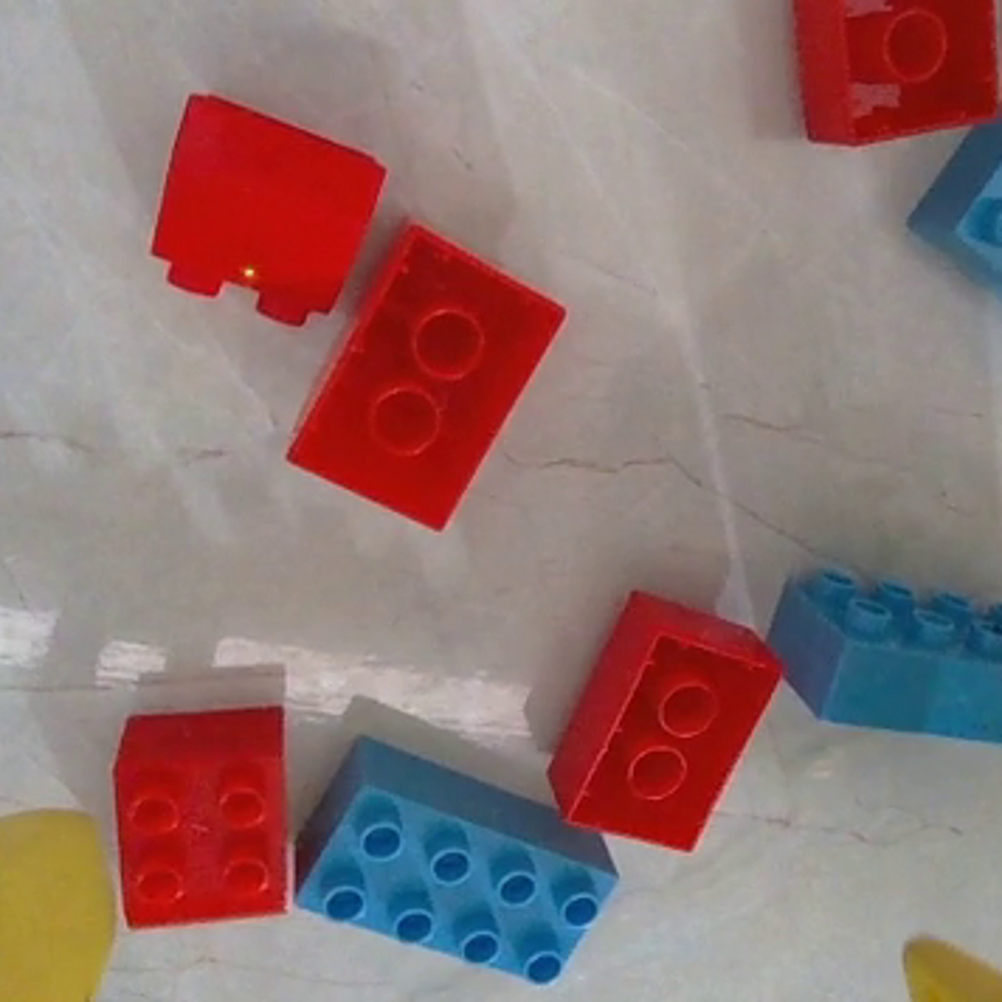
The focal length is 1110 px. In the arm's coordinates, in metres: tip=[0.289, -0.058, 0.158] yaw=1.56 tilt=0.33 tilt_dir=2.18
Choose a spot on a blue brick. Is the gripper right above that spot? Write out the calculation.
Blue brick: pixel (423, 854)
Going straight down, the gripper lands at: (426, 478)
Error right in the picture ≈ -0.003 m
Error up in the picture ≈ -0.083 m
Picture right, in the arm's axes = (cos(yaw), sin(yaw)) = (cos(1.56), sin(1.56)) = (0.011, 1.000)
Picture up, in the arm's axes = (-sin(yaw), cos(yaw)) = (-1.000, 0.011)
Move = error right × picture right + error up × picture up = -0.003 × (0.011, 1.000) + (-0.083) × (-1.000, 0.011) = (0.083, -0.004) m
Target = tip + move = (0.289, -0.058) + (0.083, -0.004) = (0.372, -0.062) m
Length of the move = √(0.083² + (-0.004)²) = 0.083 m
Lined up (within 0.02 m)? 0.083 ≥ 0.02, so no
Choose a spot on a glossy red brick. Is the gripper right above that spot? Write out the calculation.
Glossy red brick: pixel (440, 353)
Going straight down, the gripper lands at: (426, 478)
Error right in the picture ≈ 0.005 m
Error up in the picture ≈ 0.023 m
Picture right, in the arm's axes = (cos(yaw), sin(yaw)) = (cos(1.56), sin(1.56)) = (0.011, 1.000)
Picture up, in the arm's axes = (-sin(yaw), cos(yaw)) = (-1.000, 0.011)
Move = error right × picture right + error up × picture up = 0.005 × (0.011, 1.000) + 0.023 × (-1.000, 0.011) = (-0.023, 0.005) m
Target = tip + move = (0.289, -0.058) + (-0.023, 0.005) = (0.266, -0.053) m
Length of the move = √((-0.023)² + 0.005²) = 0.024 m
Lined up (within 0.02 m)? 0.024 ≥ 0.02, so no
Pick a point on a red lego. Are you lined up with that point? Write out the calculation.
Red lego: pixel (890, 29)
Going straight down, the gripper lands at: (426, 478)
Error right in the picture ≈ 0.088 m
Error up in the picture ≈ 0.079 m
Picture right, in the arm's axes = (cos(yaw), sin(yaw)) = (cos(1.56), sin(1.56)) = (0.011, 1.000)
Picture up, in the arm's axes = (-sin(yaw), cos(yaw)) = (-1.000, 0.011)
Move = error right × picture right + error up × picture up = 0.088 × (0.011, 1.000) + 0.079 × (-1.000, 0.011) = (-0.078, 0.089) m
Target = tip + move = (0.289, -0.058) + (-0.078, 0.089) = (0.211, 0.031) m
Length of the move = √((-0.078)² + 0.089²) = 0.118 m
Lined up (within 0.02 m)? 0.118 ≥ 0.02, so no
